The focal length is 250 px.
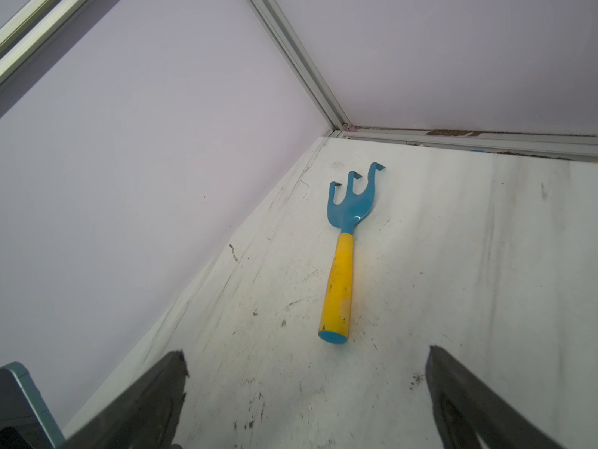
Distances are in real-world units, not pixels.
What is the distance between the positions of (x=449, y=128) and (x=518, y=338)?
0.964ft

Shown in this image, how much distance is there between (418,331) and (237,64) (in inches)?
19.01

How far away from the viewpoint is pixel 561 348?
0.450ft

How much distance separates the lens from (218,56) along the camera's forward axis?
441mm

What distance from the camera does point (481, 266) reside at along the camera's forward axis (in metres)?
0.186

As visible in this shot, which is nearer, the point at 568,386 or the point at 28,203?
the point at 568,386

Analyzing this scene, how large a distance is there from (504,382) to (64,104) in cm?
58.1

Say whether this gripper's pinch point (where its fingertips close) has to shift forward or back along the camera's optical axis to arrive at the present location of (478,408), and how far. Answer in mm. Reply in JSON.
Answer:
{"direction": "back", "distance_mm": 29}

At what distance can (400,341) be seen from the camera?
0.194 m

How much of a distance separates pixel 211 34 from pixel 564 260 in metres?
0.530

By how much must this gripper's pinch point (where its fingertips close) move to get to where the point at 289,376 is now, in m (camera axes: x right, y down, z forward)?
(-0.011, 0.084, 0.142)

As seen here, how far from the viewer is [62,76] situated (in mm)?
368

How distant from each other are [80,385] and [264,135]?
1.941 ft

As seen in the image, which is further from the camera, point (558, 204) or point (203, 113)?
point (203, 113)

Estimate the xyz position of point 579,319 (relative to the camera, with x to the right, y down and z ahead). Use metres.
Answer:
(0.157, 0.050, 0.139)

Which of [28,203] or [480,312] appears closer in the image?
[480,312]

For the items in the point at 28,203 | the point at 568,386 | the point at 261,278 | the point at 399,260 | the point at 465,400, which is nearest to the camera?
the point at 465,400

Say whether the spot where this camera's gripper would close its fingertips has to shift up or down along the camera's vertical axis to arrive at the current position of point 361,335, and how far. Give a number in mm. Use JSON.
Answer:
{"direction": "down", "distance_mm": 39}

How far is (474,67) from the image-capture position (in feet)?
0.882

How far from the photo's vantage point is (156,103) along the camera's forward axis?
425mm

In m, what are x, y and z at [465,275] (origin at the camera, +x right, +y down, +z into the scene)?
(0.126, 0.036, 0.189)

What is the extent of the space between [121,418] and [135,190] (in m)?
0.465

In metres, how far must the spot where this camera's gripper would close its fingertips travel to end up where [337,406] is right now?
0.131

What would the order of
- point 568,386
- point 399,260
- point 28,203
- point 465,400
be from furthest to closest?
point 28,203, point 399,260, point 568,386, point 465,400

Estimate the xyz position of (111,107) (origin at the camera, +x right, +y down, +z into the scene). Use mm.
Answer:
(-299, -173, 402)

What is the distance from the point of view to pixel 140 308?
0.514 metres

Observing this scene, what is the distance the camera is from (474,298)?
6.99 inches
